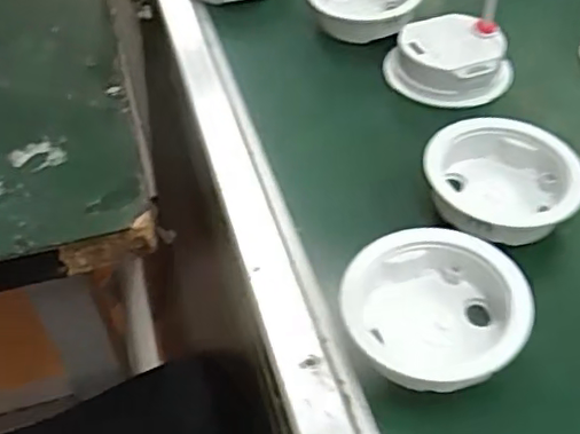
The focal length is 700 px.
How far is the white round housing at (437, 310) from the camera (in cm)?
28.1
